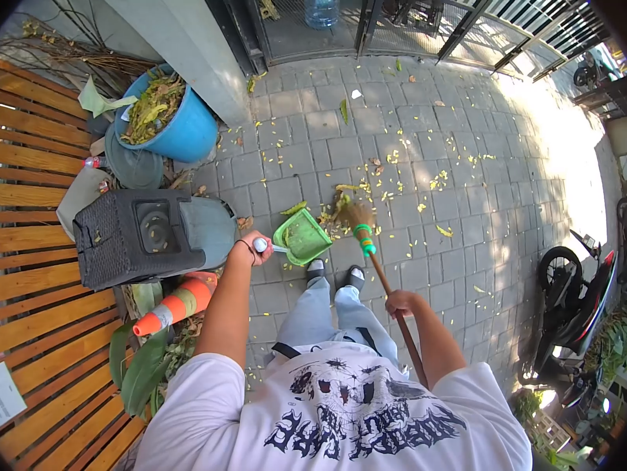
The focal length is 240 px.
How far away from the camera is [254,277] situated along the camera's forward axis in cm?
148.8

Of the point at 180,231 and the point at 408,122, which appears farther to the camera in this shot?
the point at 408,122

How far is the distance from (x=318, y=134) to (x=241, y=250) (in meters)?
1.125

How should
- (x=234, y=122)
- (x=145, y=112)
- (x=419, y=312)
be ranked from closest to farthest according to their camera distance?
1. (x=419, y=312)
2. (x=145, y=112)
3. (x=234, y=122)

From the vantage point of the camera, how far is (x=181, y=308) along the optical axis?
1.115 meters

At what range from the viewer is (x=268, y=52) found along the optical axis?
3.922 ft

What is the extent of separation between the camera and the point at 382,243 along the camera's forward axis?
4.779 ft

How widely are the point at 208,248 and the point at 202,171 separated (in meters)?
0.669

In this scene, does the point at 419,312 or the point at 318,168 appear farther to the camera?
the point at 318,168

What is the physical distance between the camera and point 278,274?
4.819ft

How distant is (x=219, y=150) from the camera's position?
144.7 cm

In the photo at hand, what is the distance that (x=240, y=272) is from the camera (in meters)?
0.510

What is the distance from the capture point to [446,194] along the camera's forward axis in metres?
1.450

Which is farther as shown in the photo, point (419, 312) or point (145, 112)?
point (145, 112)

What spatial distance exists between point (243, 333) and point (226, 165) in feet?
4.300

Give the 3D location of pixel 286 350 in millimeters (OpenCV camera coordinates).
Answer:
(-60, 264, 507)

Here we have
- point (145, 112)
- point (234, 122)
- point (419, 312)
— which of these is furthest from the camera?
point (234, 122)

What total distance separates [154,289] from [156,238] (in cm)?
35.5

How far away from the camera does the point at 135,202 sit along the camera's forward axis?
0.631m

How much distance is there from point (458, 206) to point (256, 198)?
1.358 m

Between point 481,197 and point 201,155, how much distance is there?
1.967 metres

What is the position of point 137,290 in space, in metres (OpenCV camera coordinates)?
(-0.914, 0.281, 0.981)

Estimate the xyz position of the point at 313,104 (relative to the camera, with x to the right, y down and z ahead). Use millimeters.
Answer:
(7, -868, 1427)
